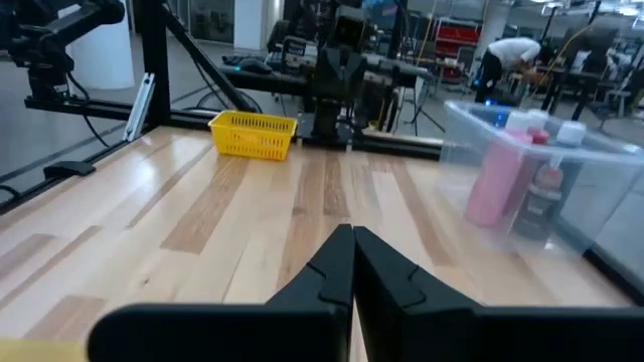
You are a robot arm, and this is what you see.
The width of the yellow tray located at 252,135 is 0.140 meters.
